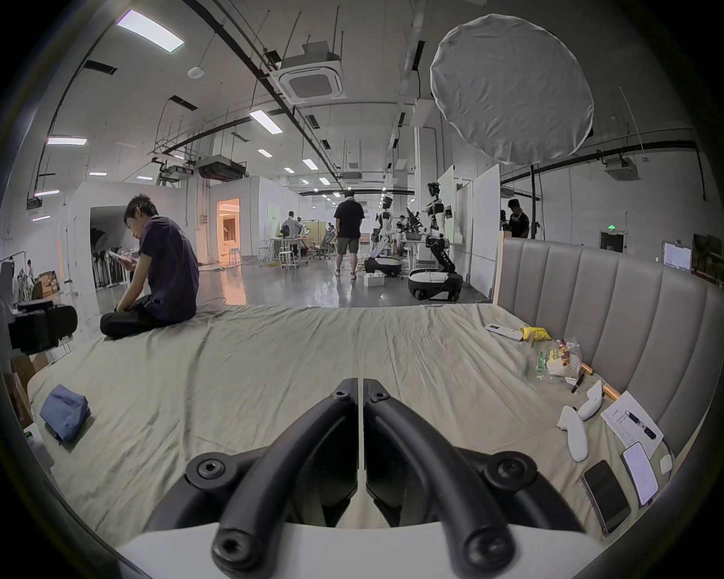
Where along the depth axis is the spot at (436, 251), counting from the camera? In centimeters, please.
261.3
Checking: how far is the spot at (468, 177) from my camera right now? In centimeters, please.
563.8
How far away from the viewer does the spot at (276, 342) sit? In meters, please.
0.656
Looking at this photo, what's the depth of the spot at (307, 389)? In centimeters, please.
44.2
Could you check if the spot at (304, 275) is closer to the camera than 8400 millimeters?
yep
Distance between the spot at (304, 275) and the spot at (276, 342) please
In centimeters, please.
395.9
